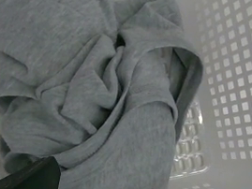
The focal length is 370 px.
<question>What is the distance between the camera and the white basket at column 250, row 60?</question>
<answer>about 28.8 centimeters</answer>
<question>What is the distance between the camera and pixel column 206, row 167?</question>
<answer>about 34.7 centimeters</answer>
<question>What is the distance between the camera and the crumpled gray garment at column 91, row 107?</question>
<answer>about 25.7 centimeters</answer>
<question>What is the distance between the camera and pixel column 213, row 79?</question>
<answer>about 33.9 centimeters</answer>
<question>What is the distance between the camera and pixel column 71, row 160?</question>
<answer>about 26.8 centimeters</answer>
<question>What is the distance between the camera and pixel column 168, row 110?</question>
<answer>about 29.3 centimeters</answer>
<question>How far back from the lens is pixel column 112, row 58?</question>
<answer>about 27.9 centimeters</answer>
